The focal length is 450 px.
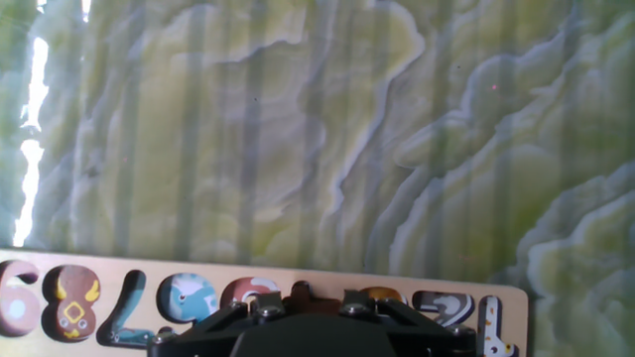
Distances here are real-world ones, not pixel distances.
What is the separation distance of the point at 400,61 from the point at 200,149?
0.465 ft

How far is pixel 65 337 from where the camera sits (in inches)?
11.32

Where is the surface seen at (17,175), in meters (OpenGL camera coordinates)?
(-0.200, 0.000, -0.298)

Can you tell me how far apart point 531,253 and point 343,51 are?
0.176 meters

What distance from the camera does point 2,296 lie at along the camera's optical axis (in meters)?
0.290

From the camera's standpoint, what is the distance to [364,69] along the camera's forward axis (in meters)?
0.291

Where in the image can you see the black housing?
[297, 332]

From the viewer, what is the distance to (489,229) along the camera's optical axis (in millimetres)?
286

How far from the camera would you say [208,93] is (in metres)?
0.295

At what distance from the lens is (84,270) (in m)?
0.289

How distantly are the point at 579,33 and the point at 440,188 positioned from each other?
0.133 meters

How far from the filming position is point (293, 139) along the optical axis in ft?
0.958

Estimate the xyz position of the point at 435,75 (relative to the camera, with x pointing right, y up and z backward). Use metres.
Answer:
(0.074, 0.064, -0.289)

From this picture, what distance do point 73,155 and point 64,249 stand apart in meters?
0.062

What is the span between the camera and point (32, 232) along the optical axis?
296 mm
